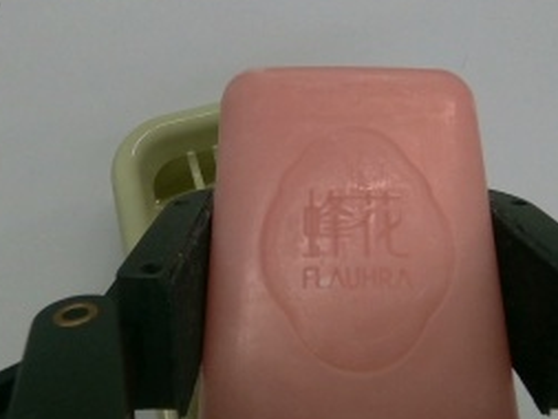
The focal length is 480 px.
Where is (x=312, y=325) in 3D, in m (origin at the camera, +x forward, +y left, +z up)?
(0.072, -0.005, -0.017)

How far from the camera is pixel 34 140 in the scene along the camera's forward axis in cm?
19.1

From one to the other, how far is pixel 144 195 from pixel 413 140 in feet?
0.308

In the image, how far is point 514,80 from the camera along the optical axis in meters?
0.207

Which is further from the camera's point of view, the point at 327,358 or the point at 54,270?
the point at 54,270

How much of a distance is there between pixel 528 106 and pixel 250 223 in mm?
172

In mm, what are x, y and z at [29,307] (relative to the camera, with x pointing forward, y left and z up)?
(161, 83, -32)

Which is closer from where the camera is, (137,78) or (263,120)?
(263,120)

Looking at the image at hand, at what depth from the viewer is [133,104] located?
0.653 ft

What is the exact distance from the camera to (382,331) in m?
0.071

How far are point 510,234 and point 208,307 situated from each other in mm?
52

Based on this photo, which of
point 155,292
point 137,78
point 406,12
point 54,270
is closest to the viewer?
point 155,292

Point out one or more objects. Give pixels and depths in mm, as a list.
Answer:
- pale yellow-green soap dish (159, 159): 158 mm
- pink soap bar (356, 263): 74 mm

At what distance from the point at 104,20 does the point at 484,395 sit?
0.717 ft

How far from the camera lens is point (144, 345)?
70 mm

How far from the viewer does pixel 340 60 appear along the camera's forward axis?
21.1 cm

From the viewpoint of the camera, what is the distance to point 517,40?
0.218 meters

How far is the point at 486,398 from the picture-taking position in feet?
0.233
